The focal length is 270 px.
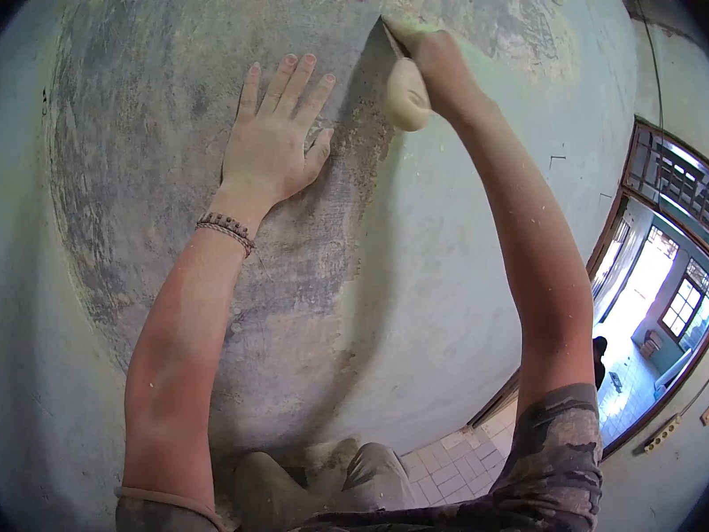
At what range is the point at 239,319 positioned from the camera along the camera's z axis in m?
0.368

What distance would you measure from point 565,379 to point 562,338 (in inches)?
1.34

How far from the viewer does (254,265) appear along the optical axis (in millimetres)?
333

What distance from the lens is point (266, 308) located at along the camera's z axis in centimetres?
37.9

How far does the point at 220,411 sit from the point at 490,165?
2.051 ft

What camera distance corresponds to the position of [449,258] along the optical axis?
0.478 metres

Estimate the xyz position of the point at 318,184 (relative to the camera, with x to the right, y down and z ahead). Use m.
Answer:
(-0.041, -0.096, 0.309)

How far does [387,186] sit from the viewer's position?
1.143ft

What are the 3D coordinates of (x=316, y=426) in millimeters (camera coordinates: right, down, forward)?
(-104, 452, 670)

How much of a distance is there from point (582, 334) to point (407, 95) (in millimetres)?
221

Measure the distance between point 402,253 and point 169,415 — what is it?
37.7cm

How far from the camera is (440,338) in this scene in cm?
63.5

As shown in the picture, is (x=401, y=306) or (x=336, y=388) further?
(x=336, y=388)

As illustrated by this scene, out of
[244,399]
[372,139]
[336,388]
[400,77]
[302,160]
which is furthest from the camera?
[336,388]

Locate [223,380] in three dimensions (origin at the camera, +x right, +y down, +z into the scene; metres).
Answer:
(-0.238, 0.208, 0.424)

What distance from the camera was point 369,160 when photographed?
1.046 ft

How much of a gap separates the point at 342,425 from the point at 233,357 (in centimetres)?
50.9

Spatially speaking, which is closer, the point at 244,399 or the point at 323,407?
the point at 244,399

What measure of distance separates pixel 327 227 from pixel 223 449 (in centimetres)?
70.6

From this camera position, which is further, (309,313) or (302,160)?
(309,313)

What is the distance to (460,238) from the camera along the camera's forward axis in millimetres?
457

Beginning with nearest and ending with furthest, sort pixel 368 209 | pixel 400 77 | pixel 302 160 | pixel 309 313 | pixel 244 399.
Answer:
pixel 400 77 → pixel 302 160 → pixel 368 209 → pixel 309 313 → pixel 244 399

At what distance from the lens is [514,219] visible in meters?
0.189
